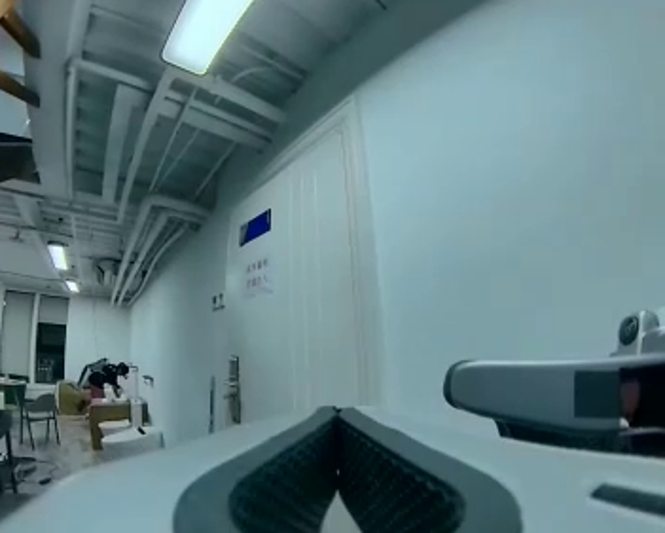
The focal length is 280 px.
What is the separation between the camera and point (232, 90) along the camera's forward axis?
4.017 ft

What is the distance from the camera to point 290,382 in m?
1.093

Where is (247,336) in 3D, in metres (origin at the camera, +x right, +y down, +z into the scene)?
(-0.428, 0.350, 1.377)

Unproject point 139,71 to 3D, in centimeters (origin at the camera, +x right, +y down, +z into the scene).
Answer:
(-109.0, -110.4, 126.0)

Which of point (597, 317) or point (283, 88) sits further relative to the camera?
point (283, 88)

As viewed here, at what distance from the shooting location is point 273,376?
3.865 feet

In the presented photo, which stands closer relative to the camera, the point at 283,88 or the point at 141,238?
the point at 283,88

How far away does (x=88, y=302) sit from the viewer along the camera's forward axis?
4.014 m

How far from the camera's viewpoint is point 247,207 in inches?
62.55

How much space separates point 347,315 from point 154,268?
3.674 metres

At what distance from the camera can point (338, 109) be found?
45.42 inches

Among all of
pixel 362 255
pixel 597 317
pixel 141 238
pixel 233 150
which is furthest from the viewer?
pixel 141 238

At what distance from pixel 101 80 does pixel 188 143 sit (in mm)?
667

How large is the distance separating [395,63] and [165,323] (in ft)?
9.863

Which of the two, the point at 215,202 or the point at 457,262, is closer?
the point at 457,262

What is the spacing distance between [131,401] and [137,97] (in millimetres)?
4087

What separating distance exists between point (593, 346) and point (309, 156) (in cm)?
122.9

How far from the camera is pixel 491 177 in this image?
669mm

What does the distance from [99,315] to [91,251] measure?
1420mm

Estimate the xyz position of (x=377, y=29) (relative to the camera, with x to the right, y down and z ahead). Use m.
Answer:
(0.201, -1.086, 1.085)

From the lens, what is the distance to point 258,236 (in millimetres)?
1439

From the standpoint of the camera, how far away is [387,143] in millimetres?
945

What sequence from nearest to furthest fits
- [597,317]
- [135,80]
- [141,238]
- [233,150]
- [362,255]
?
[597,317]
[362,255]
[135,80]
[233,150]
[141,238]
